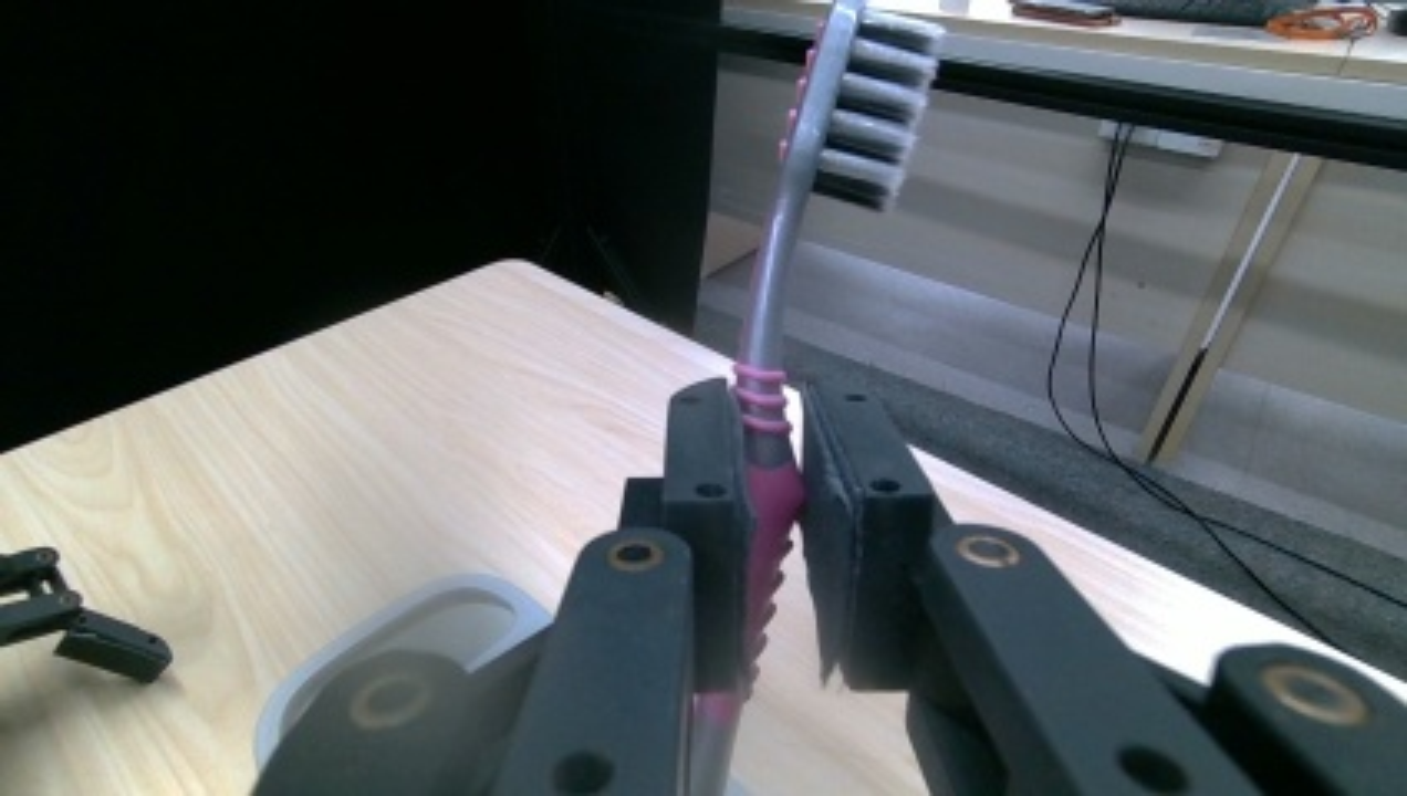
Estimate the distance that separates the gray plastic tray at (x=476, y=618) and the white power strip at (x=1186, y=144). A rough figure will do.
About 1.29 meters apart.

